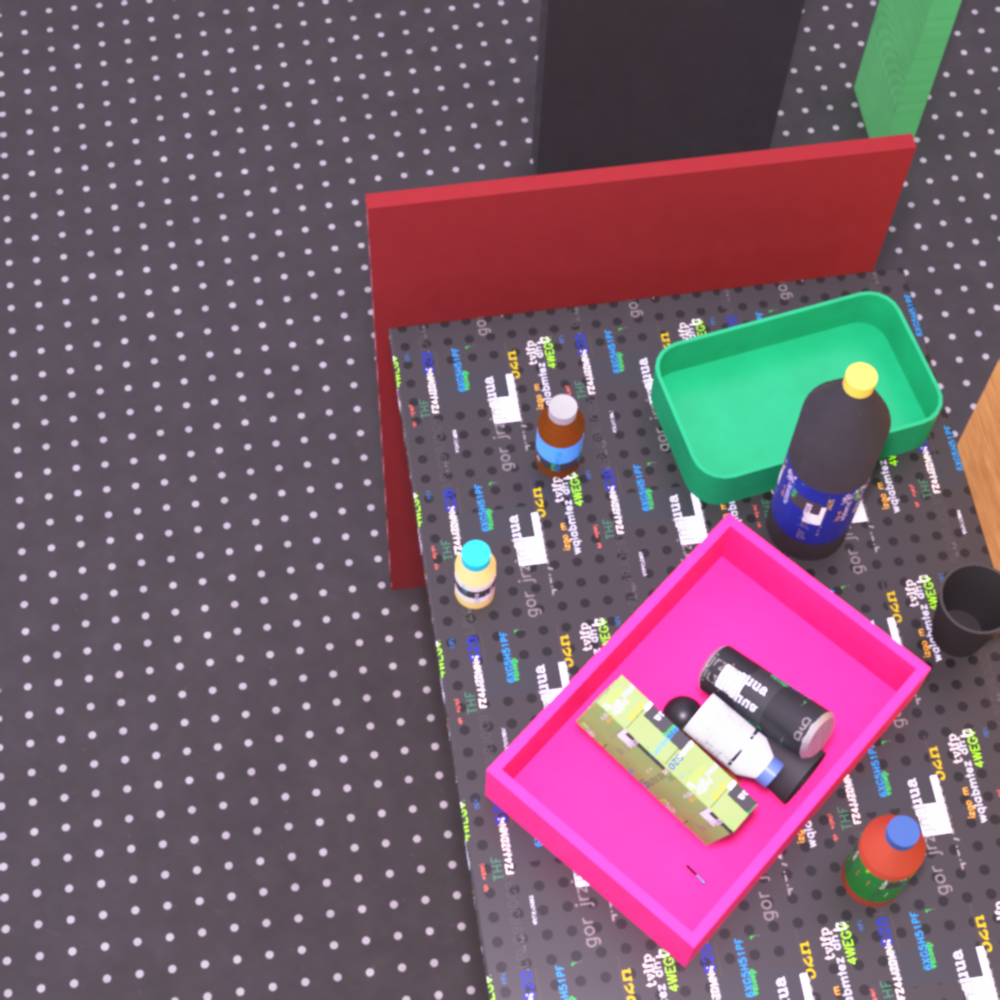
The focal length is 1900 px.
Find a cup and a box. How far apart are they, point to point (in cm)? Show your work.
Cup: at (967, 609), depth ≈ 200.9 cm
Box: at (666, 762), depth ≈ 179.2 cm
Gap across the image ≈ 36.3 cm
Depth gap = 200.9 − 179.2 = 21.7 cm
Distance = √(gap across the image² + depth gap²) = √(36.3² + 21.7²) = 42.3 cm
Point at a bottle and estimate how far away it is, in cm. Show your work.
Location: (883, 860)
Opposite edges: (857, 842), (910, 877)
Apparent span = √((910 − 857)² + (877 − 842)²) = 64 px
Real span ≈ 5.8 cm
Depth = focal length × real span / apparent span = 1900 × 5.8 / 64 = 172.2 cm
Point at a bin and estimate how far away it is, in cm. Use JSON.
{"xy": [766, 380], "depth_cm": 214.1}
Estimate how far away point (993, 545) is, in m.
2.586
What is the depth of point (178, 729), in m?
2.875
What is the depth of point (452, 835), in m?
2.809
